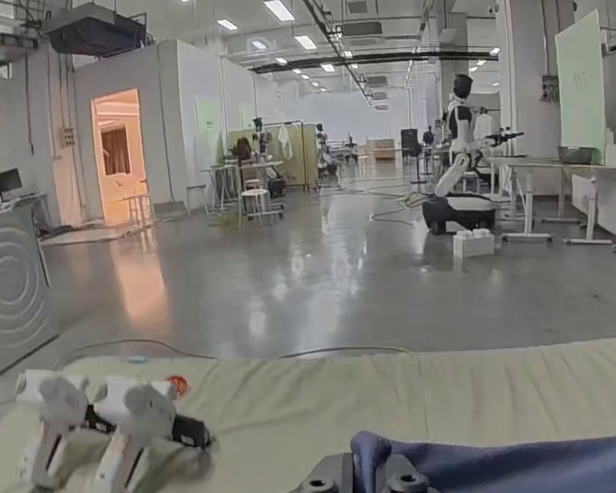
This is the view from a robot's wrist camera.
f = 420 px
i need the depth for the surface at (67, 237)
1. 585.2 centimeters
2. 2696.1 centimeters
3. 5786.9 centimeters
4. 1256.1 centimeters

1

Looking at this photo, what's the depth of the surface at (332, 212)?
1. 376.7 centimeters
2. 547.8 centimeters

2

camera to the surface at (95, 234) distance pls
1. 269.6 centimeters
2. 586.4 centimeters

2

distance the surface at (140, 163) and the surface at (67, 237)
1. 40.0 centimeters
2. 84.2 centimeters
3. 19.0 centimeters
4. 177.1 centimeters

4

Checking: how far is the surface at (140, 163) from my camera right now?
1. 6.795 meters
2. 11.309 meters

1

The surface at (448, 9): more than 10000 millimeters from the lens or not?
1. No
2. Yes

1

